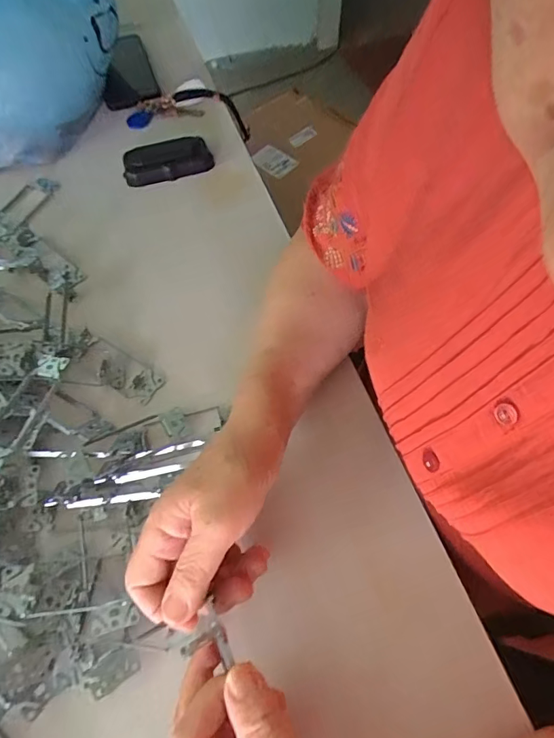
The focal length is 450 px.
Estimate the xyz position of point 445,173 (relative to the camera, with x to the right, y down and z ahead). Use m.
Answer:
(0.093, -0.109, 0.252)

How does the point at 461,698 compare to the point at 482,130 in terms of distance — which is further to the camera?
the point at 461,698

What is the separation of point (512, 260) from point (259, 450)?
18.7 cm

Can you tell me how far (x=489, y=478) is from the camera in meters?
0.259

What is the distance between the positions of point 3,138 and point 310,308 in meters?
0.452

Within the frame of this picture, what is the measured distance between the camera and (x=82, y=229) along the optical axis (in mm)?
528

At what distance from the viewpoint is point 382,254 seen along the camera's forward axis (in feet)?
1.016

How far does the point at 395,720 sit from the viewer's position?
0.301m

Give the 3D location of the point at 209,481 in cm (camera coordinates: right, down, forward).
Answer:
(-4.3, 7.2, 29.0)

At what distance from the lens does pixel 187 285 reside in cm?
65.7

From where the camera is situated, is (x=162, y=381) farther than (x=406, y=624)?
Yes

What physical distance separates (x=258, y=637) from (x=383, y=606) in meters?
0.095

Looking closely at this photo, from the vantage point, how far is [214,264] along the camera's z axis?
0.649m

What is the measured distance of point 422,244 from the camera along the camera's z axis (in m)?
0.274

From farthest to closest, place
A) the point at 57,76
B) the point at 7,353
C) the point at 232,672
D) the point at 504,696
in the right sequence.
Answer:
the point at 57,76
the point at 7,353
the point at 504,696
the point at 232,672

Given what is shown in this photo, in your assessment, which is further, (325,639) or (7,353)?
(7,353)

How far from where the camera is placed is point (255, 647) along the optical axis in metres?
0.321

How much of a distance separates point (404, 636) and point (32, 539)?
29.5 centimetres

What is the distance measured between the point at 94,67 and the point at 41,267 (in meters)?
0.325

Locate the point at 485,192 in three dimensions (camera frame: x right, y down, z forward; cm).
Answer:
(10.7, -9.1, 23.4)

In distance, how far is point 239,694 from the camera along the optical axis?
244mm

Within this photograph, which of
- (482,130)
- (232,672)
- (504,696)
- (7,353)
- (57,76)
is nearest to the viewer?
(482,130)

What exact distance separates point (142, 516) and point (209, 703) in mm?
156
